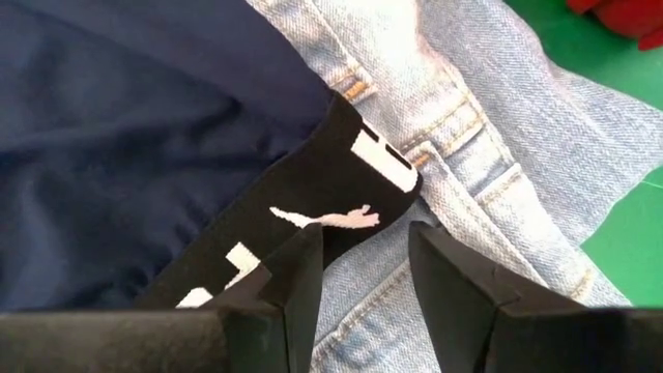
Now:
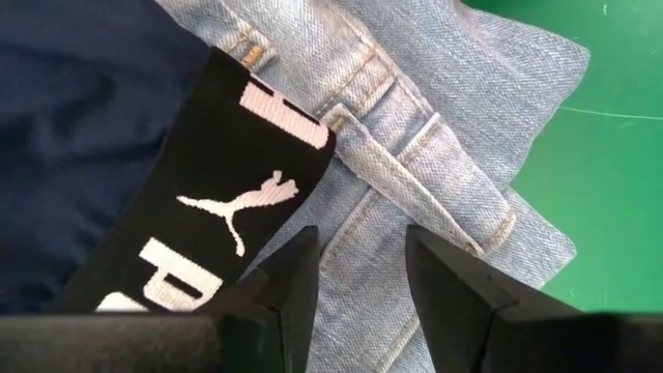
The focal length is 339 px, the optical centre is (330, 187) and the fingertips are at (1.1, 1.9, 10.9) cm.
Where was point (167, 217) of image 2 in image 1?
[257, 224]
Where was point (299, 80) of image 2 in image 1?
[392, 116]
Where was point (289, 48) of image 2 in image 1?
[388, 86]
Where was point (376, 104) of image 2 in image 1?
[462, 146]
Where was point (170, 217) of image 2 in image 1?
[260, 224]
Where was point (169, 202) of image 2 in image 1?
[262, 211]
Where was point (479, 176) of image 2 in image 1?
[554, 230]
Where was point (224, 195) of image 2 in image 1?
[312, 211]
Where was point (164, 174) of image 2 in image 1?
[262, 187]
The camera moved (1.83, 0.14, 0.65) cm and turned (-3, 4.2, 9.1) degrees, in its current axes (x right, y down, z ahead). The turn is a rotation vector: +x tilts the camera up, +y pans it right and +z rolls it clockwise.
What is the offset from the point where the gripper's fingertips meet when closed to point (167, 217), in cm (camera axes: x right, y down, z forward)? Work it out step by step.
In image 1: (257, 224)
Lens distortion: small
With the camera's turn undone = (257, 224) rotated by (3, -4.2, -9.1) degrees = (237, 220)
Parallax in x = 237 - 167 = 70 px
Pixels from centre = 237 - 330 = -93 px
Depth = (focal length * move right - pixels from centre * move ahead) / parallax = (339 * 1.83 - (-93) * 0.65) / 70 = (620.37 - (-60.45)) / 70 = 680.82 / 70 = 9.7 cm
Right of the camera = (x - centre x) * depth / focal length = (167 - 330) * 9.7 / 339 = -4.7 cm
Down from the camera = (y - centre y) * depth / focal length = (217 - 187) * 9.7 / 339 = 0.9 cm
From the fingertips = (right, down, depth) - fingertips = (-4.7, 0.9, 9.7) - (1.1, 1.9, 10.9) = (-5.8, -1.0, -1.2) cm
Is that point where the fingertips would close? no
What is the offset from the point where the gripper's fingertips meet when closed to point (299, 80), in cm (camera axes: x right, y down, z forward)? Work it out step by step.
In image 1: (392, 116)
Lens distortion: small
With the camera's turn undone = (392, 116) rotated by (3, -4.2, -9.1) degrees = (354, 91)
Parallax in x = 354 - 299 = 55 px
Pixels from centre = 354 - 330 = 24 px
Depth = (focal length * move right - pixels from centre * move ahead) / parallax = (339 * 1.83 - 24 * 0.65) / 55 = (620.37 - 15.6) / 55 = 604.77 / 55 = 11.0 cm
Right of the camera = (x - centre x) * depth / focal length = (299 - 330) * 11.0 / 339 = -1.0 cm
Down from the camera = (y - centre y) * depth / focal length = (80 - 187) * 11.0 / 339 = -3.5 cm
From the fingertips = (right, down, depth) - fingertips = (-1.0, -3.5, 11.0) - (1.1, 1.9, 10.9) = (-2.1, -5.4, 0.1) cm
Is that point where the fingertips would close? no
